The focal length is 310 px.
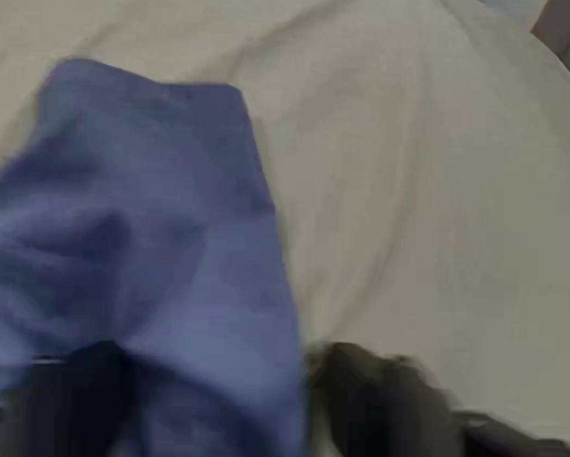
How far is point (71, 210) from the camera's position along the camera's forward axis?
0.083 meters

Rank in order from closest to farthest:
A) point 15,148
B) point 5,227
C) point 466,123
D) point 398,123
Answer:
1. point 5,227
2. point 15,148
3. point 398,123
4. point 466,123

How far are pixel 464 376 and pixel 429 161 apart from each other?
117 mm

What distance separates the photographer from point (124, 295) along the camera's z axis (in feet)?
0.266

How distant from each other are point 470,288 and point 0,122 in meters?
0.268

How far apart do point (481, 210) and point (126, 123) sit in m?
0.194

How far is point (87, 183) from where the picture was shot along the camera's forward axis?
90 mm

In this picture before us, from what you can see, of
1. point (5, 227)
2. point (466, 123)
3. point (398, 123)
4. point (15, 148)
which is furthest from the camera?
point (466, 123)

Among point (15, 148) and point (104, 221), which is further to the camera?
point (15, 148)

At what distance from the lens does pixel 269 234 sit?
0.114 metres

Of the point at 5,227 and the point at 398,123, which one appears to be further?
the point at 398,123

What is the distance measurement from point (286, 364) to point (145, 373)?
0.040m

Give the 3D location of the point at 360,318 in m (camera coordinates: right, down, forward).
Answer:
(0.031, 0.036, 0.119)

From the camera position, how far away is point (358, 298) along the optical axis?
0.402 ft

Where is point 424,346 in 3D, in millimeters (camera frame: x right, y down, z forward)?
(62, 50, 121)

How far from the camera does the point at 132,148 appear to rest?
0.099 m

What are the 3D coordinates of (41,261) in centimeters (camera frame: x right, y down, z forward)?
(-7.7, 1.2, 7.6)

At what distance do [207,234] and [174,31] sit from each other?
0.166m

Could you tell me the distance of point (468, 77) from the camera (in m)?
0.243

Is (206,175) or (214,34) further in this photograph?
(214,34)

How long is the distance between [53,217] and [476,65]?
38.3cm

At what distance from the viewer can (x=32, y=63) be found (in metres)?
0.135

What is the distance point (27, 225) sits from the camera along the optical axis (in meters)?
0.076
